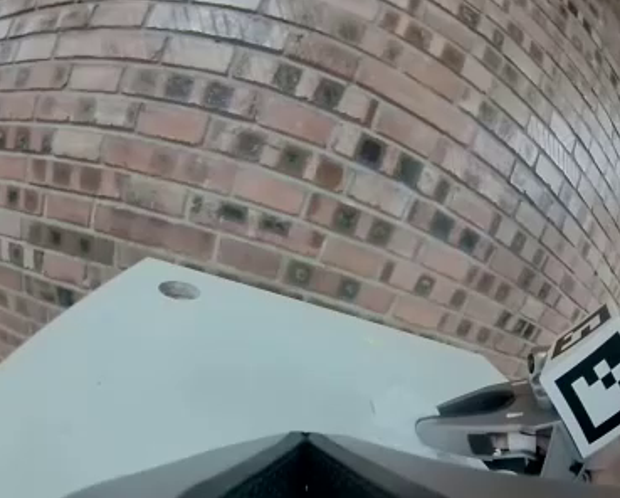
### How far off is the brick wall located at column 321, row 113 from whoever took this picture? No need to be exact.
403 millimetres

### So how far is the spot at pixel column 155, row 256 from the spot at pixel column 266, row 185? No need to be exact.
231 millimetres

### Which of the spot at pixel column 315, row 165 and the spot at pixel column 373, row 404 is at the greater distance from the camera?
The spot at pixel column 315, row 165

